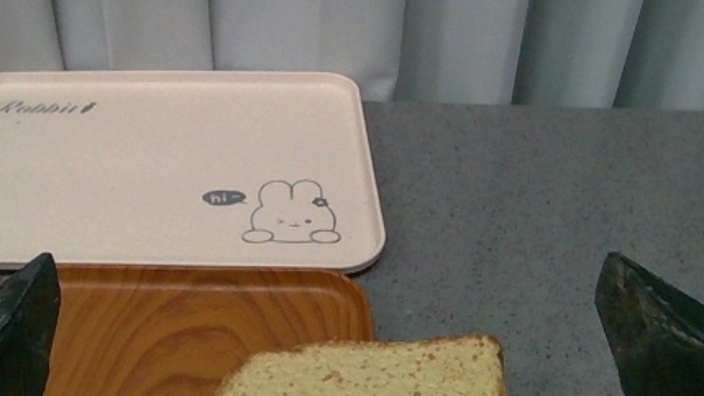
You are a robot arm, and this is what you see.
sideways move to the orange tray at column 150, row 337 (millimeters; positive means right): -74
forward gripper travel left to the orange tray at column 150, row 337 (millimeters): 192
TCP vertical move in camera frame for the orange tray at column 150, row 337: down
